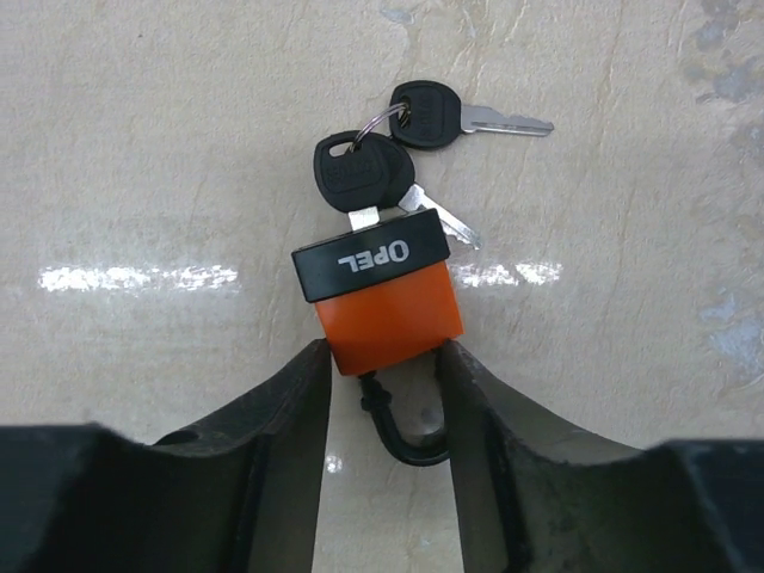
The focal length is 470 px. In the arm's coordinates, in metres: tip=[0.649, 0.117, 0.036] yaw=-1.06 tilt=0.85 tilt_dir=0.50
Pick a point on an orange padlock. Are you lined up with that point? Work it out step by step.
Orange padlock: at (383, 305)
Where the gripper would land if it went straight down: (386, 350)
Gap right in the picture ≈ -0.001 m
Gap up in the picture ≈ 0.014 m
Picture right, in the arm's axes = (cos(yaw), sin(yaw)) = (cos(-1.06), sin(-1.06)) = (0.489, -0.872)
Picture up, in the arm's axes = (-sin(yaw), cos(yaw)) = (0.872, 0.489)
Move = gap right × picture right + gap up × picture up = -0.001 × (0.489, -0.872) + 0.014 × (0.872, 0.489) = (0.012, 0.008) m
New position = tip + move = (0.649, 0.117) + (0.012, 0.008) = (0.661, 0.125) m
Length of the move = √(0.012² + 0.008²) = 0.014 m
Lined up (within 0.02 m)? 0.014 < 0.02, so yes
